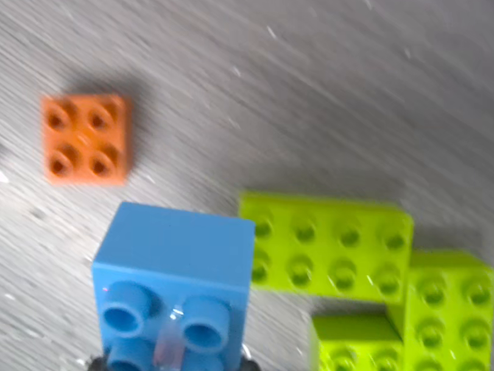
to bring the orange brick located at (x=85, y=121) to the blue brick located at (x=170, y=263), closer to camera or farther from camera? -> closer
Which side of the image would the lime-green brick located at (x=443, y=320) move toward on its way to the blue brick located at (x=170, y=263), the left or the right? -> left
On screen, must the lime-green brick located at (x=443, y=320) move down or up to reach the blue brick located at (x=170, y=263)? -> up
Please state whether the orange brick located at (x=85, y=121) is down or up from the lime-green brick located at (x=443, y=320) in the image frame. -> up
I'm curious, is the orange brick located at (x=85, y=121) wider than 58 mm? -> no
Can you tell me if the blue brick located at (x=170, y=263) is right or left of the orange brick located at (x=85, y=121) in this shot? -> right
